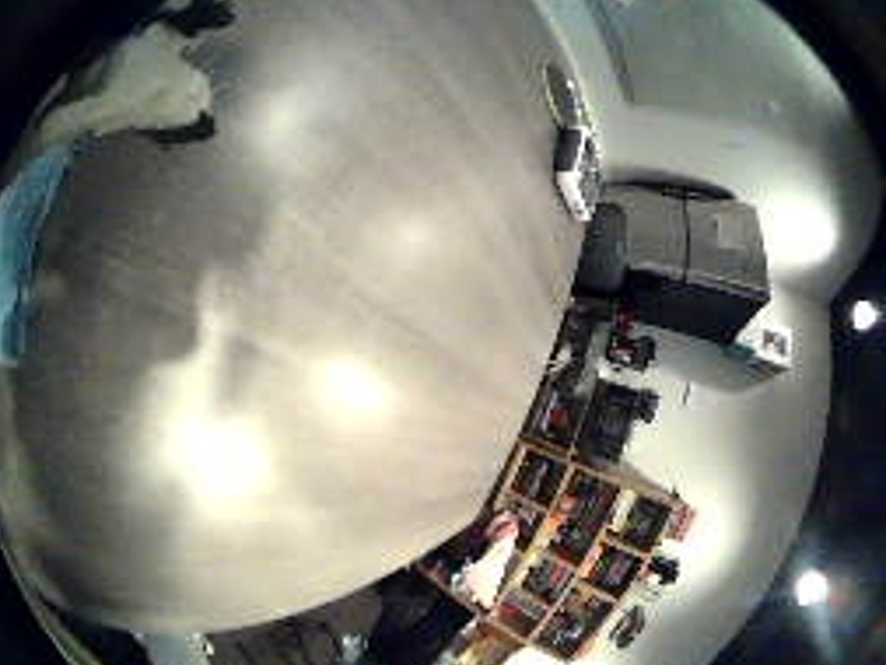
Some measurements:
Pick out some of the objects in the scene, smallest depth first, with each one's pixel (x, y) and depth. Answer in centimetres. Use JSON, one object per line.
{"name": "black office chair", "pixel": [600, 271], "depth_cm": 109.4}
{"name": "brown wooden cabinet", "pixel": [590, 533], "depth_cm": 152.8}

